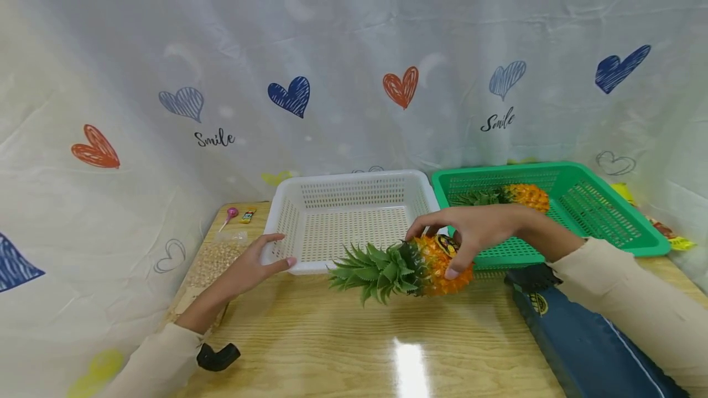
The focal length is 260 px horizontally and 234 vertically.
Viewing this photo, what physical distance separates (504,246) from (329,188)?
1.293ft

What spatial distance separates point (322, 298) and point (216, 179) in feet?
1.34

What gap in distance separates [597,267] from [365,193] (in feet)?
1.48

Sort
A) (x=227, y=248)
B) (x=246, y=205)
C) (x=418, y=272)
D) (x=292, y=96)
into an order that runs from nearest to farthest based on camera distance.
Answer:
(x=418, y=272)
(x=292, y=96)
(x=227, y=248)
(x=246, y=205)

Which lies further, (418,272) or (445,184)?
(445,184)

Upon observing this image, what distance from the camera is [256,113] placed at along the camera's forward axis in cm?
51.3

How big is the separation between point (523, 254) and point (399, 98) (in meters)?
0.38

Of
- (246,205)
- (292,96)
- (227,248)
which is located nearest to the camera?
(292,96)

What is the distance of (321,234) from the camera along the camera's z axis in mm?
628

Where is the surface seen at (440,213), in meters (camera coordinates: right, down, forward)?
(0.113, 0.023, 0.355)

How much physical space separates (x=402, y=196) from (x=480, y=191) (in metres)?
0.18

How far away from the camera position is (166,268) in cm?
53.6

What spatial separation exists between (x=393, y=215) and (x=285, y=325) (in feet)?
1.15

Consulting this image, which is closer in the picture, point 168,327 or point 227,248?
point 168,327

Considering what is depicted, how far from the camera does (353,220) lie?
650mm

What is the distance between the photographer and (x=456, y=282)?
0.35 m

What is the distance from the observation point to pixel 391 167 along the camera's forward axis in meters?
0.63

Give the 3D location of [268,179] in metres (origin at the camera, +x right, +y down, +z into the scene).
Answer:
(-0.222, -0.053, 0.655)

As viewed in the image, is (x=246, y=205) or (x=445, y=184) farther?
(x=246, y=205)

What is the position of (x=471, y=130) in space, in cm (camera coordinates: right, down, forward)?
(24.0, -15.9, 55.0)

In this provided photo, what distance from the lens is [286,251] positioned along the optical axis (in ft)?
1.80

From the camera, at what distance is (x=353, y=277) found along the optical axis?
1.072 feet

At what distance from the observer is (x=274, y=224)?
21.43 inches
